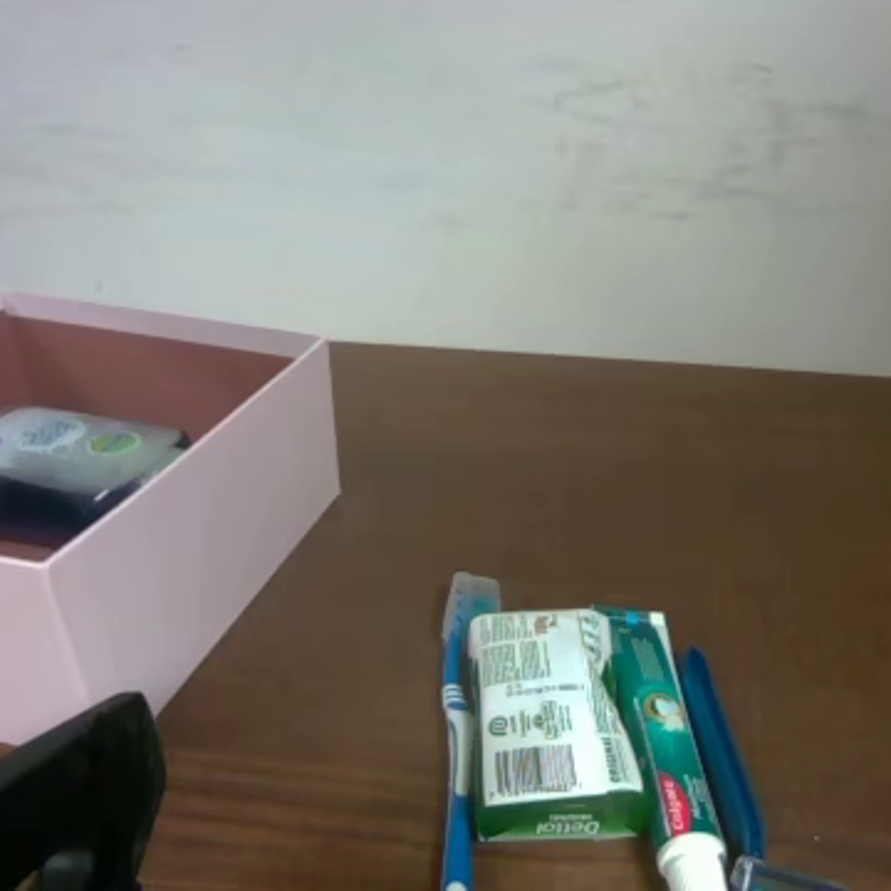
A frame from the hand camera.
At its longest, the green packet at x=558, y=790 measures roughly 83 mm.
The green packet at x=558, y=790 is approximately 49 mm in width.
